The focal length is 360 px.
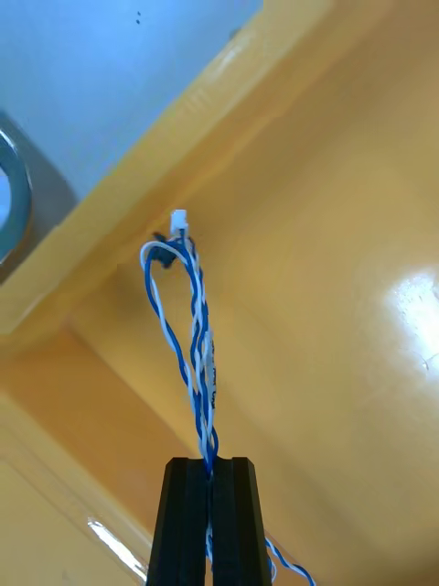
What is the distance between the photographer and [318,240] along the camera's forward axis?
19.3 cm

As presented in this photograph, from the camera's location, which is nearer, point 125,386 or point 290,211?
point 290,211

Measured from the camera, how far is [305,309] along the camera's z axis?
203 millimetres

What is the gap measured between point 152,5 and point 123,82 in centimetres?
3.8

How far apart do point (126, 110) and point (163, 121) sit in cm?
7.9

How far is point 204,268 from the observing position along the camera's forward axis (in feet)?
0.67

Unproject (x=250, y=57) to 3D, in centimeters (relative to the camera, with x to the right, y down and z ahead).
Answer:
(1.3, -7.8, 11.9)

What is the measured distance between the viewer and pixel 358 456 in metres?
0.22

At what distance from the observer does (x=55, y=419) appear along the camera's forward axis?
178 millimetres

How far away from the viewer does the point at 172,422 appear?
23.6 cm

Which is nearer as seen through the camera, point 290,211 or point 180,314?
point 290,211

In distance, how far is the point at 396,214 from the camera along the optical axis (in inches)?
7.24

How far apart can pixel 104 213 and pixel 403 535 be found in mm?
269

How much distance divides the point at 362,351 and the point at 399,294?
3.7 centimetres

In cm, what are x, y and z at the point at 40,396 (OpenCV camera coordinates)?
(-8.6, 5.2, 17.9)

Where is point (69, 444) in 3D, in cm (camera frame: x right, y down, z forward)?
(-7.0, 7.4, 17.5)

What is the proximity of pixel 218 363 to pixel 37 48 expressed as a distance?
199mm

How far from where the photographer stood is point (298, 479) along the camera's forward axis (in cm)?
23.3

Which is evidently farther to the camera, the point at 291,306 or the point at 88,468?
the point at 291,306

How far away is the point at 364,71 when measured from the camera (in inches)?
6.67

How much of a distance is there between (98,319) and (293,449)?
5.80 inches
